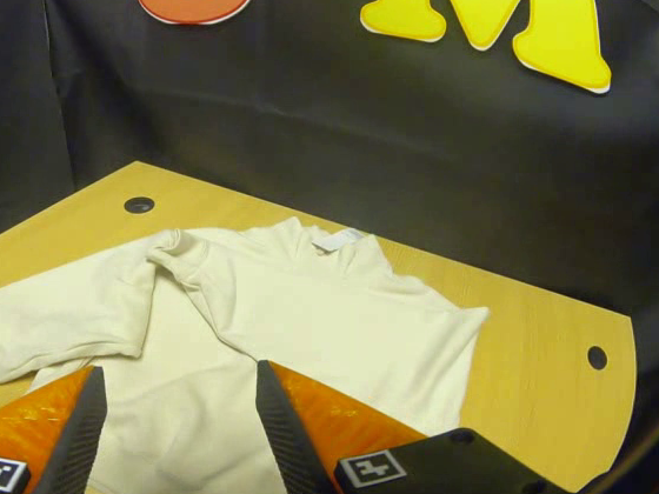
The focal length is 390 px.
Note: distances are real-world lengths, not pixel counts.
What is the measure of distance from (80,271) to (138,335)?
166 millimetres

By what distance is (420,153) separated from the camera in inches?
21.24

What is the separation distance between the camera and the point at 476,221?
57.6 centimetres

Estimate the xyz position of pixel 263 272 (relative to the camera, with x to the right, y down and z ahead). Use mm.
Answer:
(-91, 40, 518)

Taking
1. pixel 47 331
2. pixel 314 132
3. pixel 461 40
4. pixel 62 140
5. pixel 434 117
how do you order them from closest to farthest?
pixel 47 331
pixel 461 40
pixel 434 117
pixel 314 132
pixel 62 140

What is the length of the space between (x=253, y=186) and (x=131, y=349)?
42.1cm

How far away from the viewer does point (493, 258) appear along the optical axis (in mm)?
603

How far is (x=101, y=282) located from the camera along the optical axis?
1.391 ft

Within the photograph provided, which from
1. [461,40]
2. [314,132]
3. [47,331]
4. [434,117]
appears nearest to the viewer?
[47,331]

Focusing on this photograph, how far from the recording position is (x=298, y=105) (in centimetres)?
55.3

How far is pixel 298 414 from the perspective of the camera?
11.5 centimetres

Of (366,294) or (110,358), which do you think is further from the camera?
(366,294)

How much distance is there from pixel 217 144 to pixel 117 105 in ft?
0.869

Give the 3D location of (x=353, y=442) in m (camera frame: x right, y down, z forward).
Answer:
(0.013, 0.064, 0.099)

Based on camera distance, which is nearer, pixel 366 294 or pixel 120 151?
pixel 366 294

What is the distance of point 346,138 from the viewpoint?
0.564m

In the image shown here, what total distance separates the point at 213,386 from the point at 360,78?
19.06 inches

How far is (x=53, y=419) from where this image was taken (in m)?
0.086

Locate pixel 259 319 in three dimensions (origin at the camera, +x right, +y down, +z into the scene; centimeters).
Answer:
(-8.0, 10.0, 44.6)

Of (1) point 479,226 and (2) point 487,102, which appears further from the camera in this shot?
(1) point 479,226

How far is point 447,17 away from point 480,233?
35.9 centimetres

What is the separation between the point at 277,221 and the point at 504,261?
407 millimetres

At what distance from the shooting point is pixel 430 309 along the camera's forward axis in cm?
50.6
